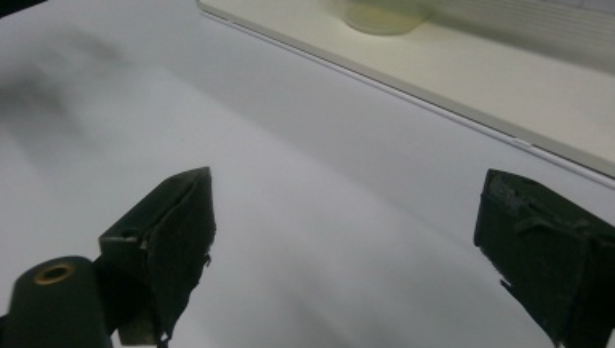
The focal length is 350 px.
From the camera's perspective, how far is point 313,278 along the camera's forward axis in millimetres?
174

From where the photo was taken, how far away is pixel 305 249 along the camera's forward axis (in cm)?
18.5

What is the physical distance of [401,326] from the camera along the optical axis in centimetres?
15.5

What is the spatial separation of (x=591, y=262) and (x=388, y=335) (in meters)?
0.108

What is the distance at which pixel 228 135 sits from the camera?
248mm

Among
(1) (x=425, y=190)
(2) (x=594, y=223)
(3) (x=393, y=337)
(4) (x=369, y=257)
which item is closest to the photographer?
(2) (x=594, y=223)

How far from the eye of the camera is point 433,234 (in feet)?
0.595

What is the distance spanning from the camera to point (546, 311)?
7.1 cm

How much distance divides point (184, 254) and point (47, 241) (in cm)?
18.2

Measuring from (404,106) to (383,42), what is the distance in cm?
6.5

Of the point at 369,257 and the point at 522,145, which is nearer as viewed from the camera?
the point at 369,257

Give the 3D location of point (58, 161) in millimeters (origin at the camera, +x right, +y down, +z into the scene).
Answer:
(-179, -9, 250)

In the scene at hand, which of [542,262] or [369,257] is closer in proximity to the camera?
[542,262]

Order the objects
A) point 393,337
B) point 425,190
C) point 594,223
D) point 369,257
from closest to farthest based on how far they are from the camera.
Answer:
point 594,223, point 393,337, point 369,257, point 425,190

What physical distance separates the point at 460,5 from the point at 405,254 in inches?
9.36

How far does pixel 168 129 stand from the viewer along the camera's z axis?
0.259 m

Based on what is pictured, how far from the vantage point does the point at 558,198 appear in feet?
0.250

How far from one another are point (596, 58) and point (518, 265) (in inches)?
9.35

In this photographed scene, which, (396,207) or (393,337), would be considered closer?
(393,337)

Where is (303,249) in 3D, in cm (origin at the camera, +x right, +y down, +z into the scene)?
(-0.2, 4.0, 18.5)

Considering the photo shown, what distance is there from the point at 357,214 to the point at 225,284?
8.0cm

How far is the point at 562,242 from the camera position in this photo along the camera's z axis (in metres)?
0.066

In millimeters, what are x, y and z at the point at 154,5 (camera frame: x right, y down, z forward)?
(-179, -197, 406)
